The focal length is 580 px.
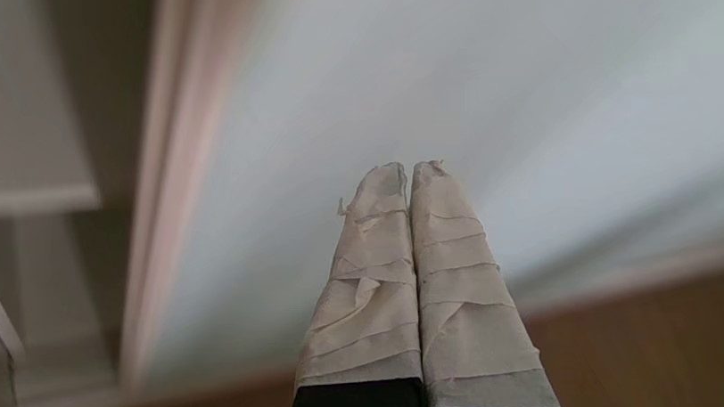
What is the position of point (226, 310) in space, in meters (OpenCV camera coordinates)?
(-0.135, 0.106, 0.573)

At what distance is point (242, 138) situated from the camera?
11.57 inches

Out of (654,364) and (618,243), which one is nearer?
(618,243)

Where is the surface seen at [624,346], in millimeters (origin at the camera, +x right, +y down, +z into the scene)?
(580, 319, 1304)

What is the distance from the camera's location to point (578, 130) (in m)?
0.407

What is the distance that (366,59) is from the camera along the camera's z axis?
263 mm

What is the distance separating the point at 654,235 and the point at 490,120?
656 millimetres

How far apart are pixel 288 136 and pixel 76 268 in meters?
0.709

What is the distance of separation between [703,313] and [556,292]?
0.526m

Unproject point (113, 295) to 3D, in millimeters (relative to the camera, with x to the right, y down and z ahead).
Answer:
(-380, 141, 880)

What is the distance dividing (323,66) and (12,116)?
1.070 ft

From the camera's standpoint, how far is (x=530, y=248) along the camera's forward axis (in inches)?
27.46

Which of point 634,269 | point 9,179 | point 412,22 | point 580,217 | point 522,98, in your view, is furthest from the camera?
point 634,269

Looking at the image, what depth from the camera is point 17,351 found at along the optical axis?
797 millimetres

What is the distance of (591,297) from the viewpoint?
4.418ft

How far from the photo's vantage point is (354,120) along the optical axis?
30.9 cm

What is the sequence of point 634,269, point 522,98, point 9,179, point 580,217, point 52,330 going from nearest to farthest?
1. point 522,98
2. point 9,179
3. point 580,217
4. point 52,330
5. point 634,269

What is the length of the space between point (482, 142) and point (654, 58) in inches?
4.25

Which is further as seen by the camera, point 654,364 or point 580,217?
point 654,364

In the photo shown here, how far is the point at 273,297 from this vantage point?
1.917 ft

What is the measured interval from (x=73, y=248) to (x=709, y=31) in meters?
0.866

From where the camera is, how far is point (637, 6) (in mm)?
283

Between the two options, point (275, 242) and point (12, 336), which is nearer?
point (275, 242)
